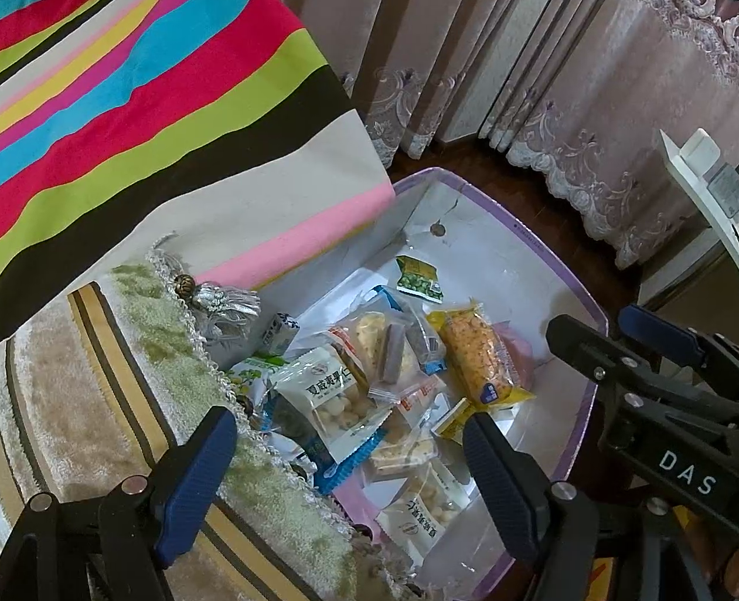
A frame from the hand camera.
**Tell me the depth offset from pixel 82,437 to pixel 394,514.**
17.5 cm

**Tell me the depth offset from pixel 385,525 to pixel 464,292.**
14.0 cm

**Tell me the depth offset from pixel 465,196 to pixel 575,193.**
98.2 cm

**What's the distance from my viewpoint to pixel 129,108?**
23.8 cm

**I want to know how far pixel 575,193 is from pixel 464,292.**
127.8 cm

**Distance of pixel 394,514 relative to pixel 82,437?**
24.8 cm

**How far is it from pixel 129,108 over to pixel 385,525?**
42.3 cm

